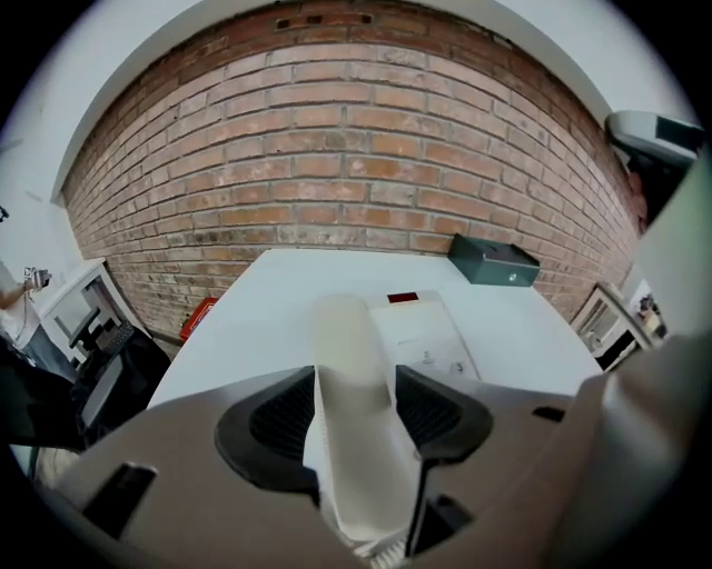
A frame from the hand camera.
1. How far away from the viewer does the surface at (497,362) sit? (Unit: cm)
19.6 cm
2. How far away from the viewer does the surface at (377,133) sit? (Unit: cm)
30.1 cm
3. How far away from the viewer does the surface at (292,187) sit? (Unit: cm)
36.9 cm
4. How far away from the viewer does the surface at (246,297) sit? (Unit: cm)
29.2 cm
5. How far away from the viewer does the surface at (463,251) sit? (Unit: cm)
39.9 cm
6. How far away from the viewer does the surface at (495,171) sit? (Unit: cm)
32.5 cm
